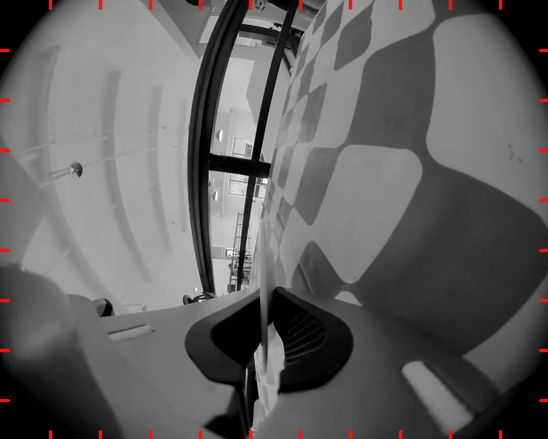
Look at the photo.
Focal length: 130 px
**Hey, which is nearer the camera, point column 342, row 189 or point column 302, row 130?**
Point column 342, row 189

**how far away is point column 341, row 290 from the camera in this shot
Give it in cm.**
9 centimeters

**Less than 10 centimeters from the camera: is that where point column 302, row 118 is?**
No

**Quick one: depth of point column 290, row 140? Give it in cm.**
24 centimeters

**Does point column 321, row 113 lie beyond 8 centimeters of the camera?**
Yes

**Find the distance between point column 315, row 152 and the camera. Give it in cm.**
14 centimeters

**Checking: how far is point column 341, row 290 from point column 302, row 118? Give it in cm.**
24 centimeters

